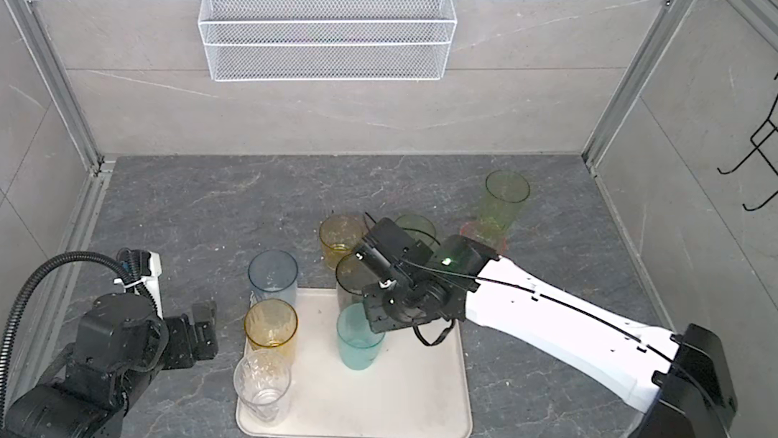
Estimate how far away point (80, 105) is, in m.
1.163
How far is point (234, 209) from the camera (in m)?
1.141
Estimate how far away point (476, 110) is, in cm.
117.3
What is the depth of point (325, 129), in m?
1.208
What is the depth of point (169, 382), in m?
0.893
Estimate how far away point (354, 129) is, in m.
1.211
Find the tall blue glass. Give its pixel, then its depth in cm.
(274, 267), 87.4 cm
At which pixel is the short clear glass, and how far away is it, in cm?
(261, 375), 84.9 cm
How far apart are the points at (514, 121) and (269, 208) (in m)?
0.589
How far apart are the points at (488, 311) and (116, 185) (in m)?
0.929
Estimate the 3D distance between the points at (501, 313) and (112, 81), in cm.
92.5
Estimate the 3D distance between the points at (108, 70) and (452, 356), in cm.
88.5
